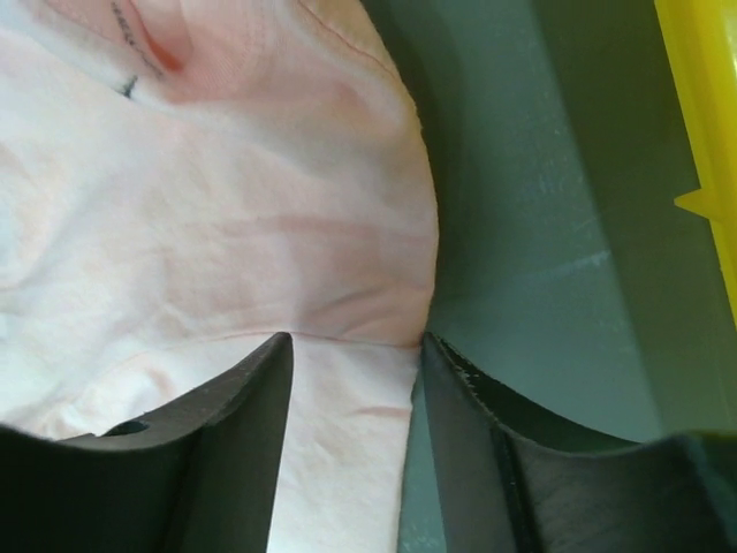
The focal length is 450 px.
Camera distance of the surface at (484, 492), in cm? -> That's 7.5 centimetres.
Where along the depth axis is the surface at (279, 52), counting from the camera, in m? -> Depth: 0.132 metres.
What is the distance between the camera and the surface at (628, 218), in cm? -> 13.3 centimetres.
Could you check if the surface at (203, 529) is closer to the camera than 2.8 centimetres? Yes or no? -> No
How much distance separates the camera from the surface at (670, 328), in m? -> Approximately 0.140 metres.
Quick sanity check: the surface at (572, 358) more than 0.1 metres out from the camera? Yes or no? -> Yes
